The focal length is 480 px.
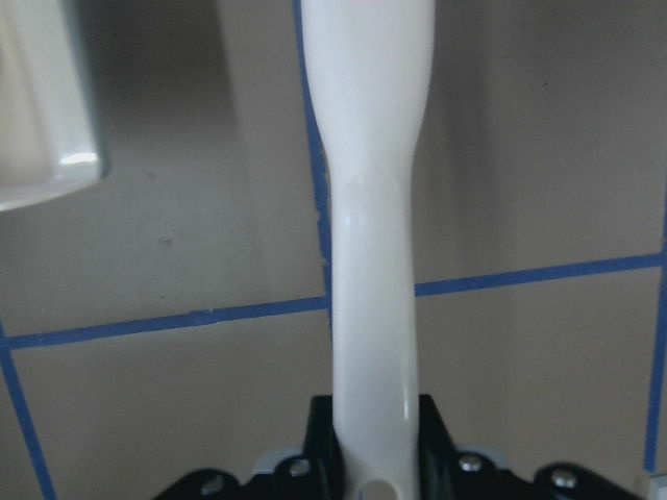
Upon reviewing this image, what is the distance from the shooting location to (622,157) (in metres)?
0.330

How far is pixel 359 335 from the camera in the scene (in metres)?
0.129

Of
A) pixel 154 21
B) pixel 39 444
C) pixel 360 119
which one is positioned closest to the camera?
pixel 360 119

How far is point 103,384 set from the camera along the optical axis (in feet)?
1.168

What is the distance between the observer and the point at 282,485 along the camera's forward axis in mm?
106

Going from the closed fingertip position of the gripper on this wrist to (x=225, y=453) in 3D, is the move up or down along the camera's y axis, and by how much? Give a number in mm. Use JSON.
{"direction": "down", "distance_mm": 102}

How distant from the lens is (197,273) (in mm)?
337

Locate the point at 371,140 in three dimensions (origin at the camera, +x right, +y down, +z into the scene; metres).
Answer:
(0.009, -0.029, 0.133)

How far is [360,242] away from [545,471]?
0.070 m

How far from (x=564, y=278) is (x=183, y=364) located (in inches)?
11.26

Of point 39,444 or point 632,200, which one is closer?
point 632,200

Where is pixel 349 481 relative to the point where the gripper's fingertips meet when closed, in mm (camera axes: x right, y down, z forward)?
(-8, 2, -33)

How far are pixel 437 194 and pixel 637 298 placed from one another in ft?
0.572

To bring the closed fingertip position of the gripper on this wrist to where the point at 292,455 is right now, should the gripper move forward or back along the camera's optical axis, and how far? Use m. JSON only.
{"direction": "back", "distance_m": 0.043}

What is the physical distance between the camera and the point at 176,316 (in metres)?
0.345

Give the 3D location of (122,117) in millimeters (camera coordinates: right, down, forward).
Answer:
(-139, -83, 308)

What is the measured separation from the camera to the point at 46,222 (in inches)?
12.73

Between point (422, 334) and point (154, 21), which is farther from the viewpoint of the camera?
point (422, 334)

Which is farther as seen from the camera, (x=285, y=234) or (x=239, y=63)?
(x=285, y=234)

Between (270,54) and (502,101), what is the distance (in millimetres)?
154

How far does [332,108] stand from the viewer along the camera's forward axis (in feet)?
0.448

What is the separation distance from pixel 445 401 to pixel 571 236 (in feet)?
0.507

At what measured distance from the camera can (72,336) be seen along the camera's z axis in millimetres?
345

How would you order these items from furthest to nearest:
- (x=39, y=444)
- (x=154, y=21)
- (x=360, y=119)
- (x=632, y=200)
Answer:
(x=39, y=444)
(x=632, y=200)
(x=154, y=21)
(x=360, y=119)

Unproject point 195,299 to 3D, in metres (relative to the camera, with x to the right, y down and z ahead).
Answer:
(-0.102, 0.037, 0.342)

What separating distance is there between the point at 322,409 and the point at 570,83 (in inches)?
11.01

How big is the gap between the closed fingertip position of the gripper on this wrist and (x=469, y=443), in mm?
260
